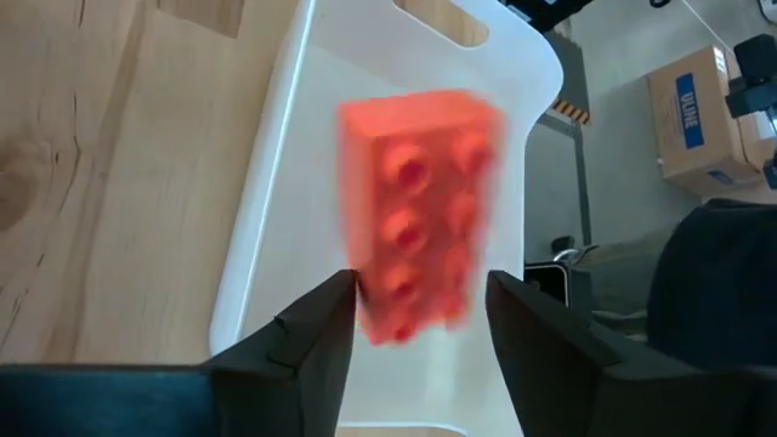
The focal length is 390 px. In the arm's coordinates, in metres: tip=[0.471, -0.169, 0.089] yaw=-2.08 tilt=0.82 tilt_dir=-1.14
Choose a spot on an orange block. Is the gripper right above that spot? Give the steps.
Orange block: at (419, 149)
Where the gripper would land: (427, 290)
Error right in the image ~ -0.017 m
Error up in the image ~ 0.031 m
Image right, in the arm's axes = (cos(yaw), sin(yaw)) = (cos(-2.08), sin(-2.08)) = (-0.487, -0.873)
Image up, in the arm's axes = (-sin(yaw), cos(yaw)) = (0.873, -0.487)
Move = error right * image right + error up * image up = -0.017 * (-0.487, -0.873) + 0.031 * (0.873, -0.487) = (0.035, 0.000) m
New position = tip + move = (0.471, -0.169) + (0.035, 0.000) = (0.506, -0.169) m
Distance to move = sqrt(0.035**2 + 0.000**2) = 0.035 m
Lined up (within 0.02 m)? 0.035 >= 0.02, so no
